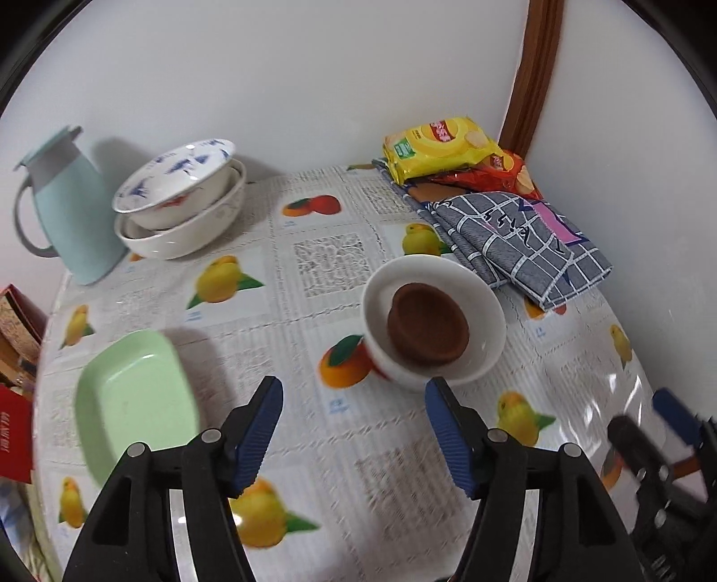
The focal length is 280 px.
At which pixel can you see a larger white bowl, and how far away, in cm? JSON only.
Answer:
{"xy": [188, 235], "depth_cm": 25.8}

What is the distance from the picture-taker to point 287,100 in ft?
1.088

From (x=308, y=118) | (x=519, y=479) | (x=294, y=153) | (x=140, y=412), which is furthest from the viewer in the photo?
(x=294, y=153)

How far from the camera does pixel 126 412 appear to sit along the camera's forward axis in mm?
182

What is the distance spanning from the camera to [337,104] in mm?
363

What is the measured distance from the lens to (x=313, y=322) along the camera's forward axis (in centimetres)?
26.5

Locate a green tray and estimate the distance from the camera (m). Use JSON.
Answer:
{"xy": [134, 398], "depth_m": 0.191}

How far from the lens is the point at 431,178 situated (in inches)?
15.84

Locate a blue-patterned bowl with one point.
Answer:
[177, 186]

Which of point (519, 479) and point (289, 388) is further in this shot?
point (289, 388)

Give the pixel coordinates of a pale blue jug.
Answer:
(71, 206)

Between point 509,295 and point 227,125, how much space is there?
47.3 centimetres

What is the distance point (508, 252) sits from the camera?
26.0 cm

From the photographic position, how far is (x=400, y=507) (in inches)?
6.89

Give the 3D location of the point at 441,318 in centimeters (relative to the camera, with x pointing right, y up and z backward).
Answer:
(7.3, -0.6, -22.4)

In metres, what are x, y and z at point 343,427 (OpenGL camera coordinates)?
(-0.009, -0.095, -0.211)

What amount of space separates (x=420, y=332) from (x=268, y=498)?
18.0 centimetres

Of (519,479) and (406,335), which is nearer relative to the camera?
(519,479)

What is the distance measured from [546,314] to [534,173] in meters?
0.433

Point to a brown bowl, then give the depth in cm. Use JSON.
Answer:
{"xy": [428, 329], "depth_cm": 21.5}

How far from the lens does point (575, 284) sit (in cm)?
29.4

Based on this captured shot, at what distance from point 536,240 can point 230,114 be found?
49.5 cm

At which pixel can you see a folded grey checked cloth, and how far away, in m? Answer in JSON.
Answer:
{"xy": [520, 242], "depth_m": 0.313}
